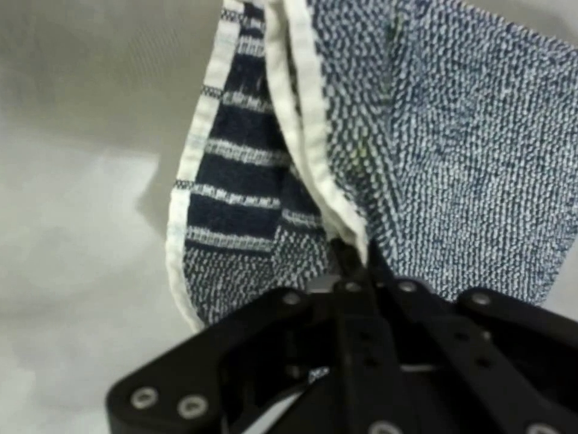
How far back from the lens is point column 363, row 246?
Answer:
Approximately 6.2 inches
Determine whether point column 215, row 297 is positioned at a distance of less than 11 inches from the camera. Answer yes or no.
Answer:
Yes
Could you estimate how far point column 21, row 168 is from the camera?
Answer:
Approximately 6.4 inches
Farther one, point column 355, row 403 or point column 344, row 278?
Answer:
Point column 344, row 278
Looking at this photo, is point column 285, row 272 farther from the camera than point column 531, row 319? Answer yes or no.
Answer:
Yes
